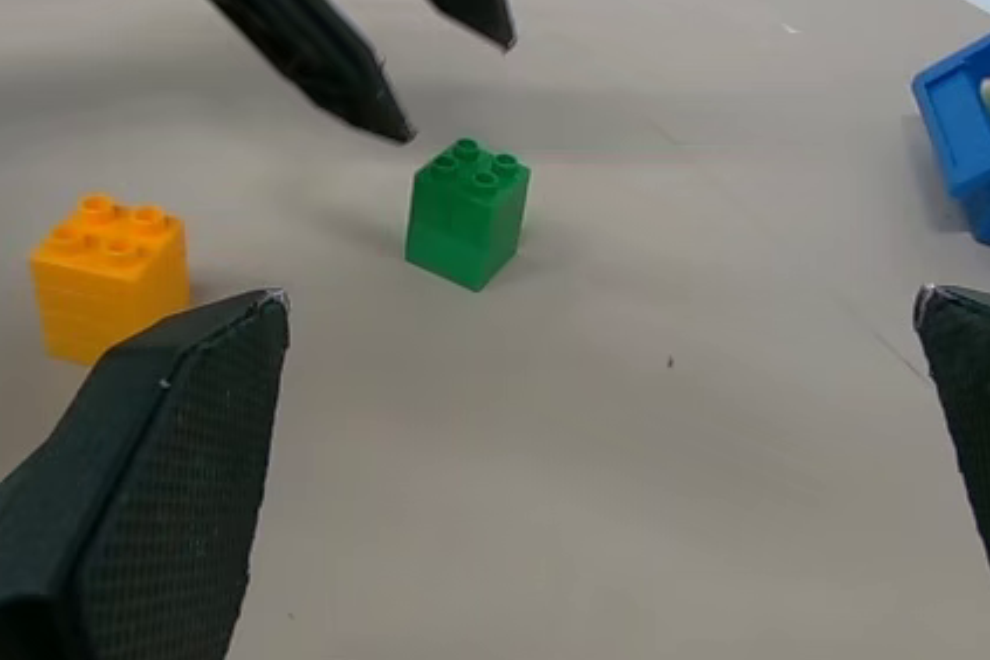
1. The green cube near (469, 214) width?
I'd say 3.8cm.
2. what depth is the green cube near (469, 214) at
Around 29.6cm.
